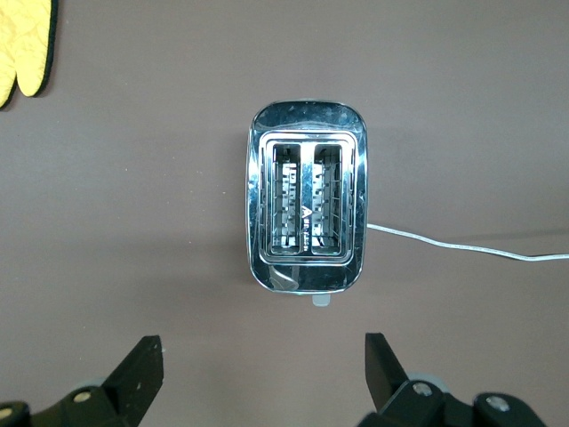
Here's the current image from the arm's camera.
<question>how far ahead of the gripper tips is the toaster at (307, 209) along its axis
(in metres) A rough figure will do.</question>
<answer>0.28</answer>
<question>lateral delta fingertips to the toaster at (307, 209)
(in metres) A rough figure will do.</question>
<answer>right by 0.04</answer>
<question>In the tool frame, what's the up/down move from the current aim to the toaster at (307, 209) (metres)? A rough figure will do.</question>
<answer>up by 0.03</answer>
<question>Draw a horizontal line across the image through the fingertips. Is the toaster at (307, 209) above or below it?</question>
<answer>above</answer>
